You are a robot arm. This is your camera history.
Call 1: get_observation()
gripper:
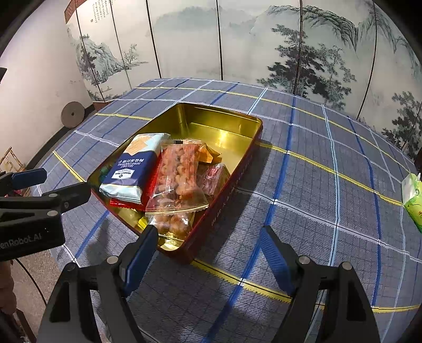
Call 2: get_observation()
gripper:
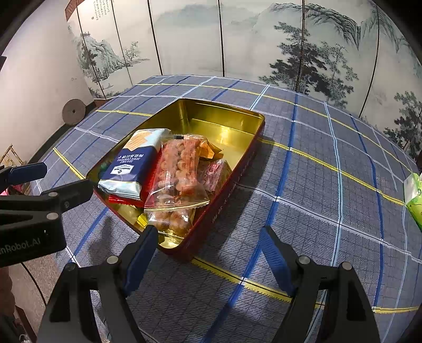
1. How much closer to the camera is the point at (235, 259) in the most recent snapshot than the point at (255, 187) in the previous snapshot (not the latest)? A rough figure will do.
0.06 meters
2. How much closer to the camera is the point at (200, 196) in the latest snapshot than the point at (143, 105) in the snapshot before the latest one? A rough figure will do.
0.29 meters
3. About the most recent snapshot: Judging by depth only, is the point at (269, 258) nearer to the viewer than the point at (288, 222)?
yes
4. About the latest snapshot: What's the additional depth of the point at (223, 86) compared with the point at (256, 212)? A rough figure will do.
roughly 0.26 meters
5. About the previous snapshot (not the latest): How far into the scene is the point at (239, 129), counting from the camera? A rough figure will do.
roughly 0.27 meters
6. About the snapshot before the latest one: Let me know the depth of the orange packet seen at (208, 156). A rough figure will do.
roughly 0.20 meters
